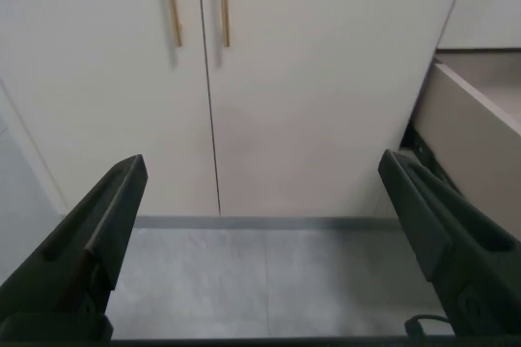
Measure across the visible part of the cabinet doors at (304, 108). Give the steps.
Real span ≈ 40.3 cm
Edge pixels: (212, 108), (412, 108)
Apparent span = 412 − 212 = 200 px
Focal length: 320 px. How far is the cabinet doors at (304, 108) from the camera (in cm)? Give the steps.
Depth = focal length × real span ÷ apparent span = 320 × 40.3 ÷ 200 = 64.5 cm
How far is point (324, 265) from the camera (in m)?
0.866
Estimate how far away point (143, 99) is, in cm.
62.0
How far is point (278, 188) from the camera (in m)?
0.784
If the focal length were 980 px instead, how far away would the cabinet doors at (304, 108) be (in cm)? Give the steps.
Depth = focal length × real span ÷ apparent span = 980 × 40.3 ÷ 200 = 197.5 cm
